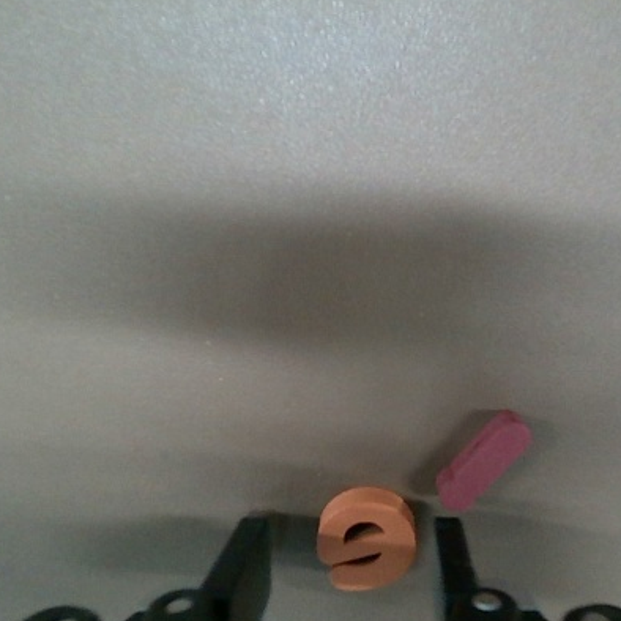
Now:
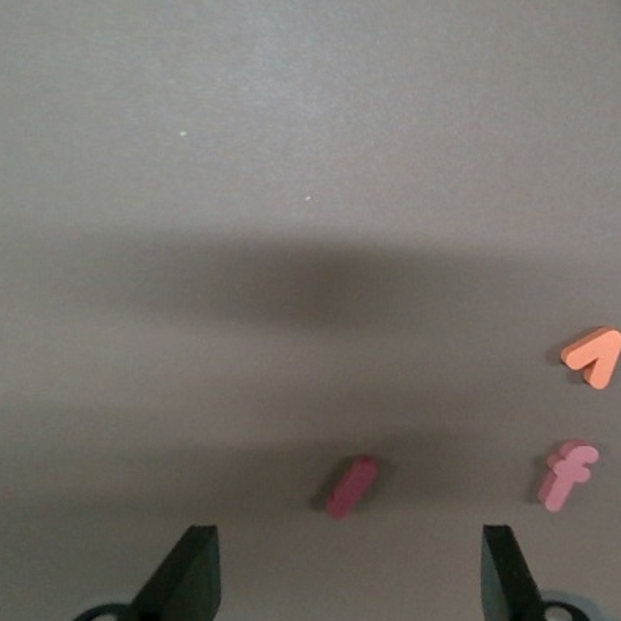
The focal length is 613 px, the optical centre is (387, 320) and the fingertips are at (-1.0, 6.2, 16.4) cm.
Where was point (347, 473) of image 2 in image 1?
[479, 437]
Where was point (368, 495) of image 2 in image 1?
[506, 477]
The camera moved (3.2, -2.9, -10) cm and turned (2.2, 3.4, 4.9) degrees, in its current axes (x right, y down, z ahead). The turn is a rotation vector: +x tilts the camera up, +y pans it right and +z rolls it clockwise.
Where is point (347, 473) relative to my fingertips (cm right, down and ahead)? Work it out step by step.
Same point in image 1: (479, 437)
Lens distortion: small
Without the rotation = (479, 437) rotated by (-2.2, -3.4, -4.9) degrees = (453, 454)
Parallax in x = 453 - 347 = 106 px
Pixels from centre = 453 - 387 = 66 px
Depth = (focal length × move right - pixels from centre × move ahead) / parallax = (613 × 3.2 - 66 × (-10)) / 106 = (1961.6 - (-660)) / 106 = 2621.6 / 106 = 24.7 cm
Right of the camera = (x - centre x) × depth / focal length = (347 - 387) × 24.7 / 613 = -1.6 cm
Down from the camera = (y - centre y) × depth / focal length = (473 - 320) × 24.7 / 613 = 6.2 cm
From the fingertips = (right, down, depth) - fingertips = (-1.6, 6.2, 24.7) - (-1.0, 6.2, 16.4) = (-0.6, 0.0, 8.3) cm
Between the fingers? no
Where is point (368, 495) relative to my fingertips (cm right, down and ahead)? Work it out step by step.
Same point in image 1: (506, 477)
Lens distortion: small
Without the rotation = (506, 477) rotated by (-2.2, -3.4, -4.9) degrees = (484, 491)
Parallax in x = 484 - 368 = 116 px
Pixels from centre = 484 - 387 = 97 px
Depth = (focal length × move right - pixels from centre × move ahead) / parallax = (613 × 3.2 - 97 × (-10)) / 116 = (1961.6 - (-970)) / 116 = 2931.6 / 116 = 25.3 cm
Right of the camera = (x - centre x) × depth / focal length = (368 - 387) × 25.3 / 613 = -0.8 cm
Down from the camera = (y - centre y) × depth / focal length = (495 - 320) × 25.3 / 613 = 7.2 cm
From the fingertips = (right, down, depth) - fingertips = (-0.8, 7.2, 25.3) - (-1.0, 6.2, 16.4) = (0.2, 1.0, 8.9) cm
Between the fingers? no
